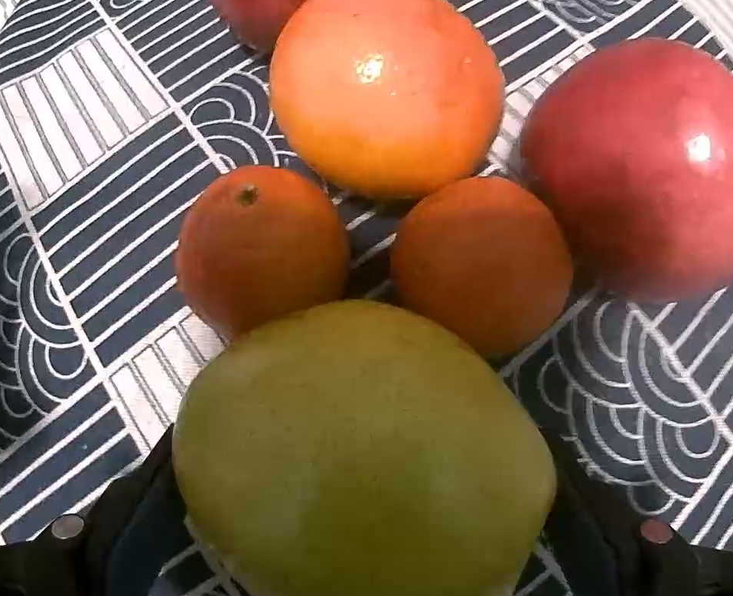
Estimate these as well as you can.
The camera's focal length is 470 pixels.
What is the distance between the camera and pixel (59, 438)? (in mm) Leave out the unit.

127

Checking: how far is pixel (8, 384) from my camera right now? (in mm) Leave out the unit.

131

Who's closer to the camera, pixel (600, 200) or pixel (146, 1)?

pixel (600, 200)

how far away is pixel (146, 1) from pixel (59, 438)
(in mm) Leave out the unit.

194

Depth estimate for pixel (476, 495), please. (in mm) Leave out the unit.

75

